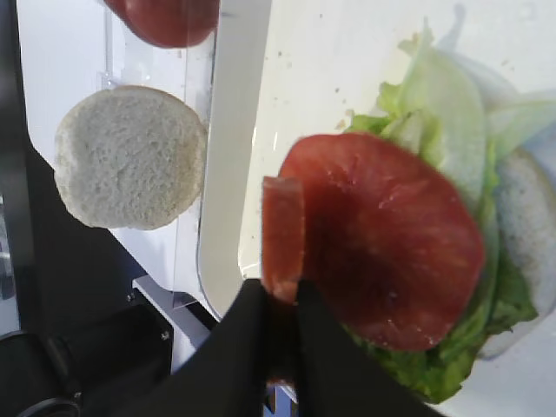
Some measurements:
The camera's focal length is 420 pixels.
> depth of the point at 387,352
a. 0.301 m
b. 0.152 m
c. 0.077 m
b
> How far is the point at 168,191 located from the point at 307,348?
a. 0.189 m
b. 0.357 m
a
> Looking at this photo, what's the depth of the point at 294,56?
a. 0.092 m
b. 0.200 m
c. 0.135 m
b
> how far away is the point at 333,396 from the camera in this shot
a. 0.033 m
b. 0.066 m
b
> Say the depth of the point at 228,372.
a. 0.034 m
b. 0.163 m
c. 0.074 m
c
